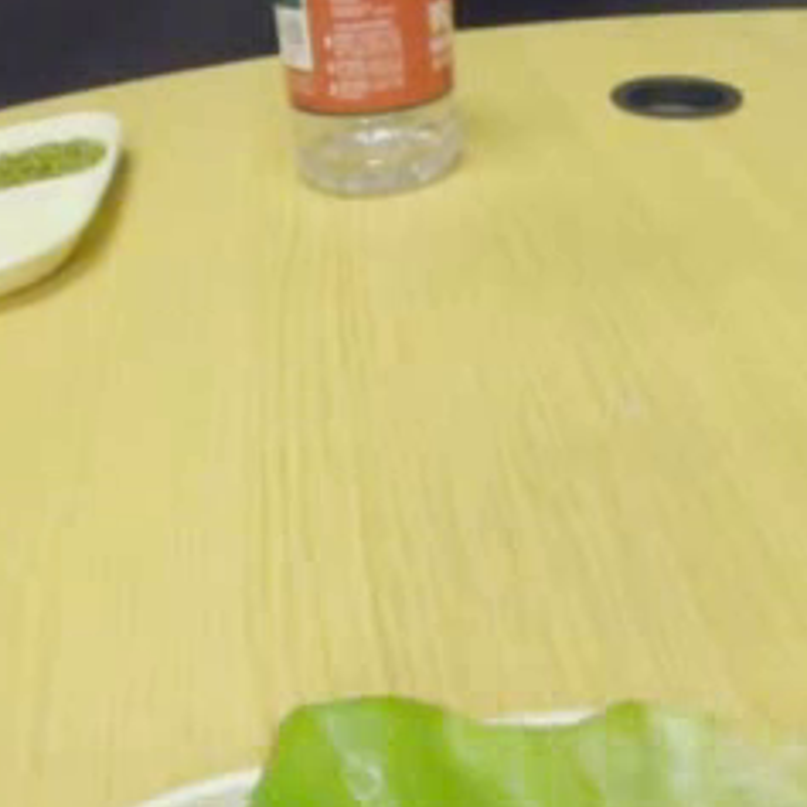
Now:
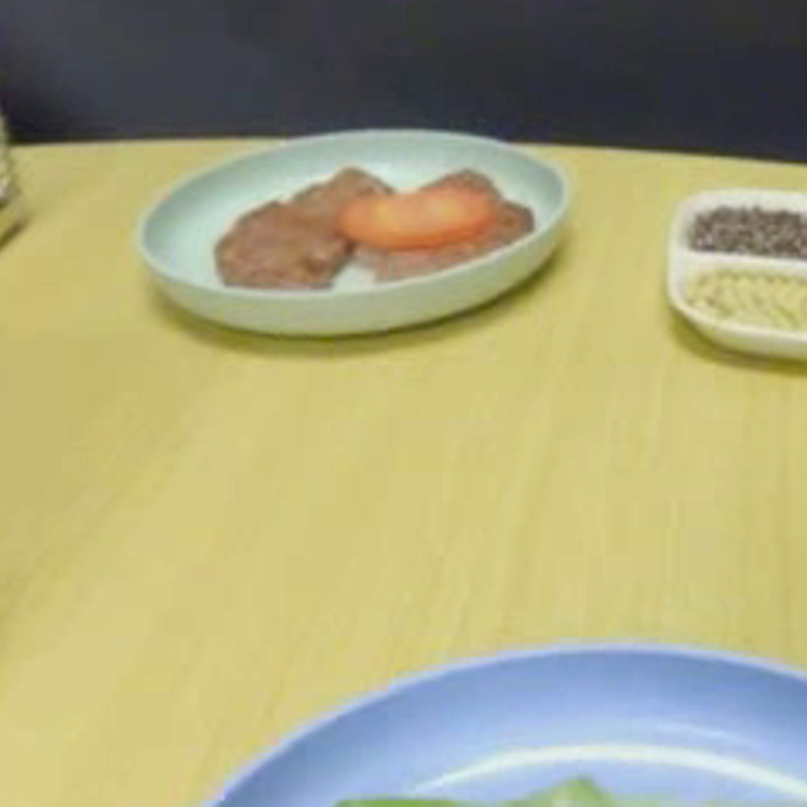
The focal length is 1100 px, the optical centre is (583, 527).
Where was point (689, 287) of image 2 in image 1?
out of view
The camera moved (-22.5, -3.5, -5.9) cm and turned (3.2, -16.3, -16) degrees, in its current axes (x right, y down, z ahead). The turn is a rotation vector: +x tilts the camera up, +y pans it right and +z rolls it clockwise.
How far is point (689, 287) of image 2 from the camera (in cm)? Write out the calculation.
Same point in image 1: out of view, so can't triangulate
Depth by eye ≈ 45.2 cm
